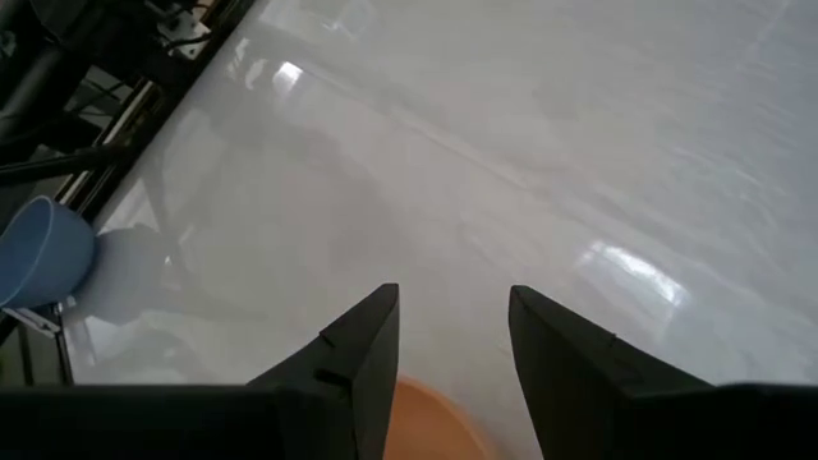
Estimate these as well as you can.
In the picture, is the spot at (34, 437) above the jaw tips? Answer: No.
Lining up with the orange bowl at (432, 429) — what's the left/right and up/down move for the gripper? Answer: 1 mm to the left and 138 mm down.
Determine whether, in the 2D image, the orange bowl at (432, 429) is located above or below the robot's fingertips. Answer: Below.
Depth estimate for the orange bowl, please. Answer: 245 mm.
